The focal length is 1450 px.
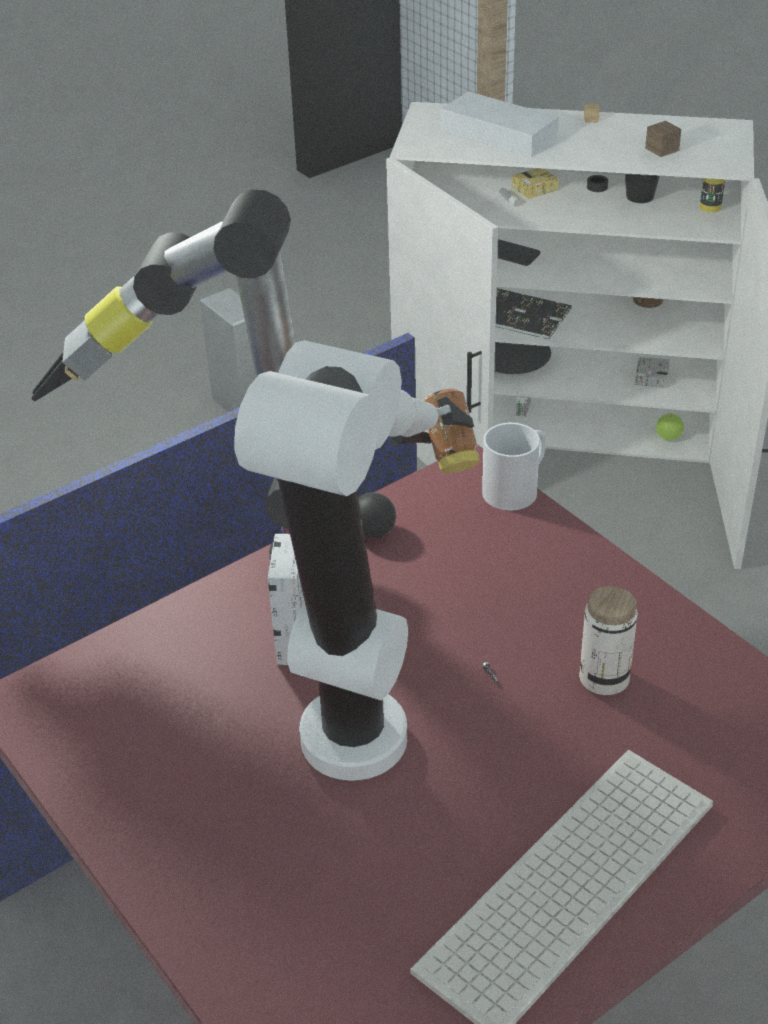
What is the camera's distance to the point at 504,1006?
162.5 centimetres

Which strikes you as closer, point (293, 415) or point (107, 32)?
point (293, 415)

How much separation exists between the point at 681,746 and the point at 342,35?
3108mm

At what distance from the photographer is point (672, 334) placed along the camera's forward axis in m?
3.35

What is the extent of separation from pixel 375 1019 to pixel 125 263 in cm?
302.7

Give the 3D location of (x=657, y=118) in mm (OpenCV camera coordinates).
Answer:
(606, -872, 3213)

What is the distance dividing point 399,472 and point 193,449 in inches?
18.84

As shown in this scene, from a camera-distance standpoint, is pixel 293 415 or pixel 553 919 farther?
pixel 553 919

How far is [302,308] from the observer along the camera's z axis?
4.05 meters

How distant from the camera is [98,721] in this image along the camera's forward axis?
1.99 metres

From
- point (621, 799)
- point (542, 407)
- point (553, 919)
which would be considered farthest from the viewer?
point (542, 407)

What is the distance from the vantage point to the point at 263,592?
217.9cm

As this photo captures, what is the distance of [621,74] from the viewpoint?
5186 mm

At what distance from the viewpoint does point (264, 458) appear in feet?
4.97

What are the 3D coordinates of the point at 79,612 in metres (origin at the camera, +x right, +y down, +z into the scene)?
(-0.489, 0.162, 2.331)

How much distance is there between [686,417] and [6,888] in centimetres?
197.5

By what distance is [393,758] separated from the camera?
190.2 centimetres
